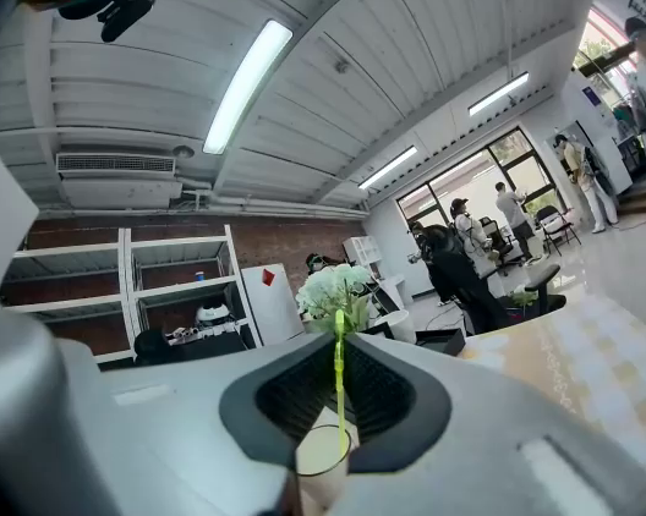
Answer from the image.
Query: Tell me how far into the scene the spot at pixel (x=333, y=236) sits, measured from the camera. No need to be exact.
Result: About 4.0 meters
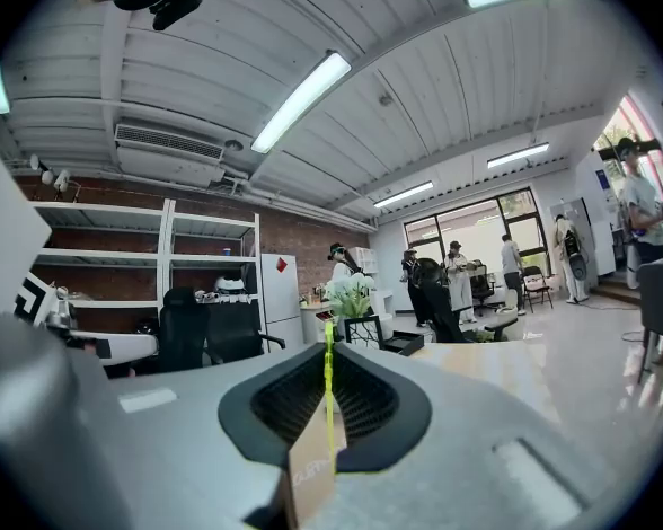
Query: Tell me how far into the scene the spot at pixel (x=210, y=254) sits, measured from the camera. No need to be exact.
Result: About 2.0 meters
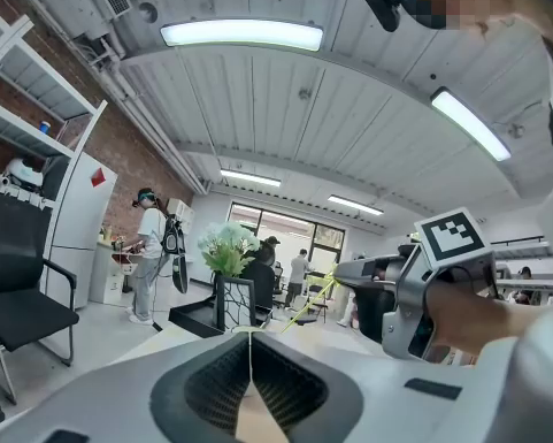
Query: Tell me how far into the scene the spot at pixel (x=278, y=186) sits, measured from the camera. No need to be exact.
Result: About 4.3 meters
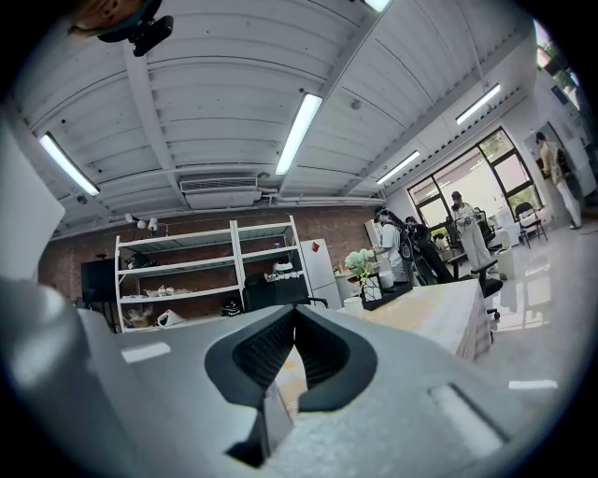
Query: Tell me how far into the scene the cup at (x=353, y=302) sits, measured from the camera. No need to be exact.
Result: About 0.5 meters
